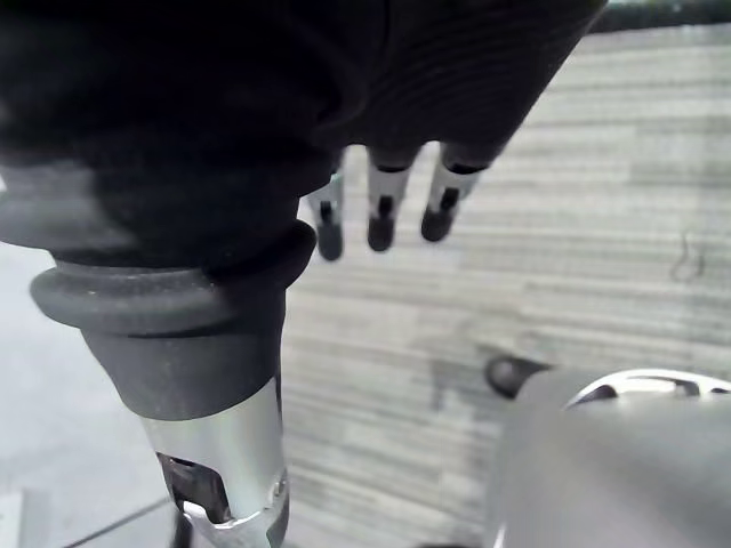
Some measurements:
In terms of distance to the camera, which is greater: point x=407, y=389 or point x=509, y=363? point x=407, y=389
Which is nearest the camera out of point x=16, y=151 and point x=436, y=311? point x=16, y=151
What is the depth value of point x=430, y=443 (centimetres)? 61.7
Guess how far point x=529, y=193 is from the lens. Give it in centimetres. 58.2
